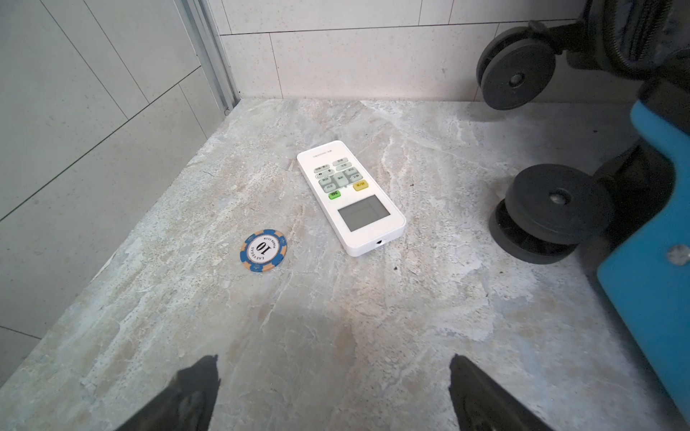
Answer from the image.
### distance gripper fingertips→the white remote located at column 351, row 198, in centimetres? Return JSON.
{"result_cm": 14.6}

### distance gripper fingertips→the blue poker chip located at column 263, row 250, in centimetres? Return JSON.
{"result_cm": 13.8}

